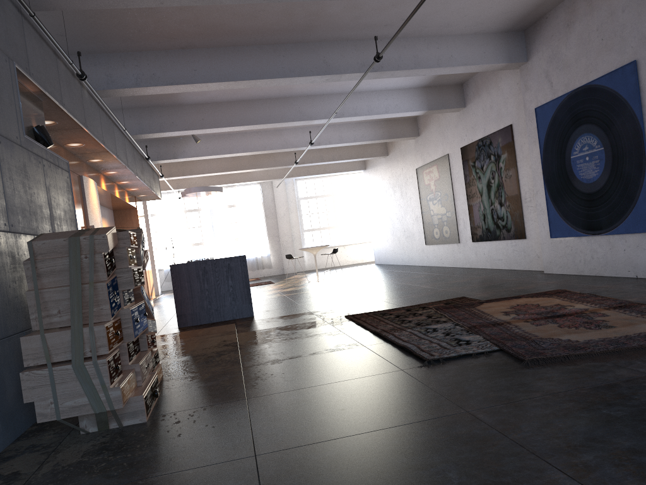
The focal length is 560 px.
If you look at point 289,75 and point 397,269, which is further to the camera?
point 397,269

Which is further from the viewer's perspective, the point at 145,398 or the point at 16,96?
the point at 16,96

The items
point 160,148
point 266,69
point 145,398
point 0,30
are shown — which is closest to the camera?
point 145,398

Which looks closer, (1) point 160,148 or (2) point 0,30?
(2) point 0,30

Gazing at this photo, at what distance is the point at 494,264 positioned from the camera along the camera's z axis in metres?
11.6

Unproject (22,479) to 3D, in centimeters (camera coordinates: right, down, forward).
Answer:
(-161, 111, 278)

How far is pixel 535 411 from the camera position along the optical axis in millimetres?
2780

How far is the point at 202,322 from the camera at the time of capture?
8.51 m

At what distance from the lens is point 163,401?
13.1 feet

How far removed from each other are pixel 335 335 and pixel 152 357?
1.98m

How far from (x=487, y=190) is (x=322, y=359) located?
7745 millimetres

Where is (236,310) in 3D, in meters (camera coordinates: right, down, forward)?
(-1.70, 0.86, 8.62)

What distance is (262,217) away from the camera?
22275 millimetres

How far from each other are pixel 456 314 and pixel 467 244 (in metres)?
7.03

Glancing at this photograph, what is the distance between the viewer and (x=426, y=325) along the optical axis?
560 cm

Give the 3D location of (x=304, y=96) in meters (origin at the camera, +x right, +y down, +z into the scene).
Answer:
(-0.85, -3.17, 11.20)

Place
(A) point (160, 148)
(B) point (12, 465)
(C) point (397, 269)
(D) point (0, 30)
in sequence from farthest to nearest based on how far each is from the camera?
(C) point (397, 269) > (A) point (160, 148) > (D) point (0, 30) > (B) point (12, 465)

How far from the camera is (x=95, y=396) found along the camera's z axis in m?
3.23

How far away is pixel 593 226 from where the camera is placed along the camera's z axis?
26.2 ft

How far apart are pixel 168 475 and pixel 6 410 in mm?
1542

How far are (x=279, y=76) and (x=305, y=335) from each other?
4.10 m

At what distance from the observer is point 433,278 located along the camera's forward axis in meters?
11.3

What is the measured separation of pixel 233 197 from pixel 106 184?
12.0 meters
